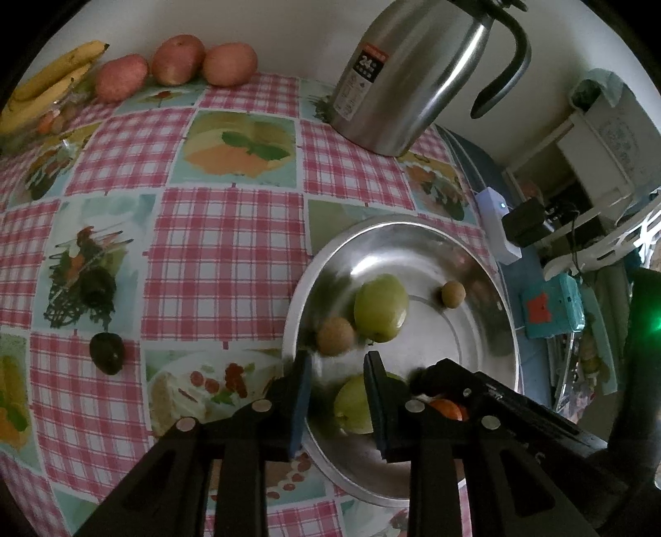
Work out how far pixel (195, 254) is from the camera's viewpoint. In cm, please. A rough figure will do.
16 cm.
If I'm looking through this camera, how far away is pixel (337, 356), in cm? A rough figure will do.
17 cm.
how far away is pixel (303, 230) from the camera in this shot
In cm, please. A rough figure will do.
20 cm.
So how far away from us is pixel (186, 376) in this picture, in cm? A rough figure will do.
13 cm.
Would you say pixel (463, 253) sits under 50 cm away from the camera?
Yes.
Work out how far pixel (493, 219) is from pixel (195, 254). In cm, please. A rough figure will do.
36 cm.
